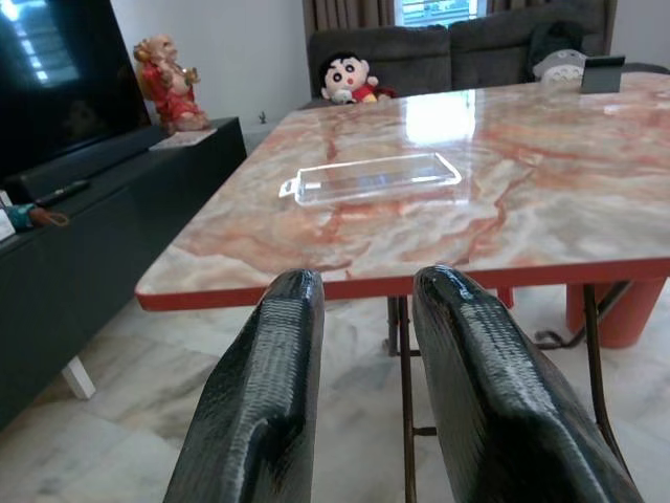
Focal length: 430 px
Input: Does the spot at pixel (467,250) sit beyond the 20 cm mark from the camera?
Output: Yes
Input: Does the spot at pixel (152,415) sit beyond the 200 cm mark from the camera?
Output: No
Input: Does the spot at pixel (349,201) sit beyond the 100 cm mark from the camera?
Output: No
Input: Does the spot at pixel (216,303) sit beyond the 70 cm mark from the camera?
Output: No
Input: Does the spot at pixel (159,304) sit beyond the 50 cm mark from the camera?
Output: No
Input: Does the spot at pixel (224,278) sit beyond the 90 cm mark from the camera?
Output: No
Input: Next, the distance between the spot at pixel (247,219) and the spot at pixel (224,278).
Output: Approx. 12.6 cm
